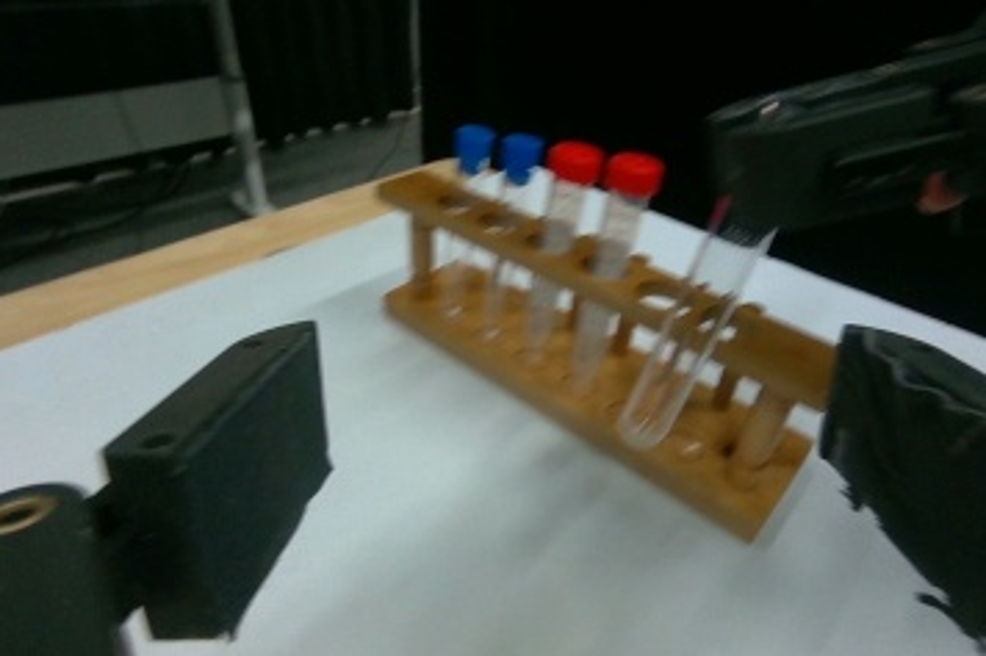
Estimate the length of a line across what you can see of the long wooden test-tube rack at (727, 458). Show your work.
Real size: about 23.4 cm
Opposite edges: (409, 222), (807, 453)
Size in the image = sqrt((807 - 409)^2 + (453 - 222)^2) = 460 px
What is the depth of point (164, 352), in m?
0.329
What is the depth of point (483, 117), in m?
1.359
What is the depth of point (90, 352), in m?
0.324
